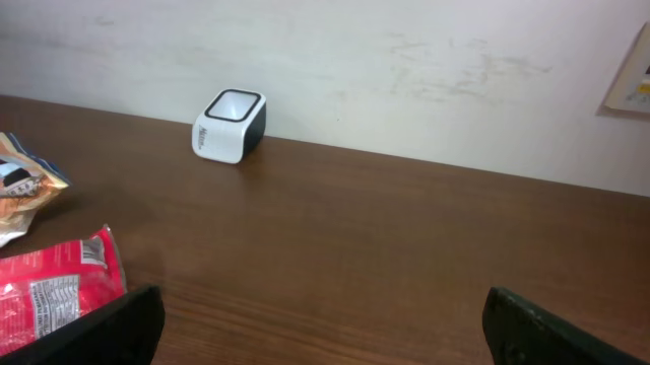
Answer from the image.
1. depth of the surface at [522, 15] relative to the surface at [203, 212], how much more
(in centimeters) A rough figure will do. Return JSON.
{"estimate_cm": 7}
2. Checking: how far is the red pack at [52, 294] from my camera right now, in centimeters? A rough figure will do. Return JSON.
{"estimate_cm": 24}
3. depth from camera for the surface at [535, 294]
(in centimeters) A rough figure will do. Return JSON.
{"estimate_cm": 34}
